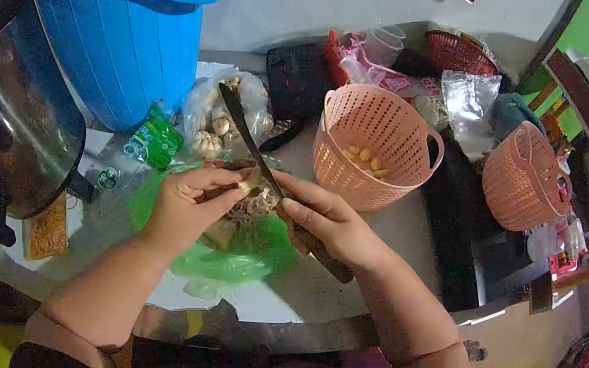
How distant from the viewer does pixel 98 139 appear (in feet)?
1.192

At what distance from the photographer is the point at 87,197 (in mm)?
307

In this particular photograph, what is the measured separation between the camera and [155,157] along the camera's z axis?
36.5 centimetres

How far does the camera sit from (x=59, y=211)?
0.904 feet

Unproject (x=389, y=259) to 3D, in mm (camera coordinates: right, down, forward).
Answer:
(104, 81, 260)

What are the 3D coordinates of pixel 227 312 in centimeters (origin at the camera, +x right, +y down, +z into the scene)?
(-8.6, 17.1, 30.7)

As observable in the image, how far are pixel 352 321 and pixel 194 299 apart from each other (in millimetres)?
217

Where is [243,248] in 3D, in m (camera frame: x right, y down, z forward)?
(-0.068, 0.087, 0.337)

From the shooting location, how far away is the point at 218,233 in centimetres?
32.0

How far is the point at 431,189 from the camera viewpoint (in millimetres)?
420

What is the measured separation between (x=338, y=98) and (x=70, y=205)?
465mm

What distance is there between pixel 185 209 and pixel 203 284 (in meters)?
0.137

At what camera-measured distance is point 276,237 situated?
34.9cm

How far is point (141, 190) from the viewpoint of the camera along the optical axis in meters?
0.334

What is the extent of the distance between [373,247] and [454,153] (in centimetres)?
28.9

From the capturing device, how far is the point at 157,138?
360 millimetres
